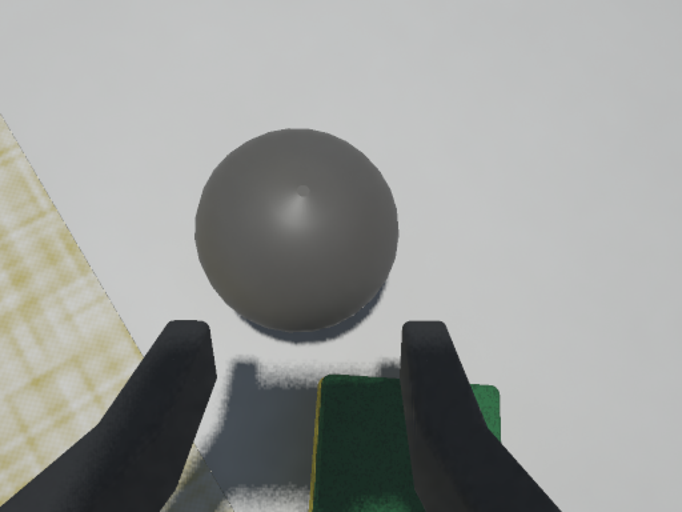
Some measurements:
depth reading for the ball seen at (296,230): 5.3 inches
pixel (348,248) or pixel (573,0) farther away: pixel (573,0)
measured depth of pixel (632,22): 10.1 inches
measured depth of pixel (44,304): 7.2 inches
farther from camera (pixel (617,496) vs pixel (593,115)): pixel (593,115)
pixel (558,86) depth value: 9.4 inches
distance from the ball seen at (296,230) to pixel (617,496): 6.3 inches
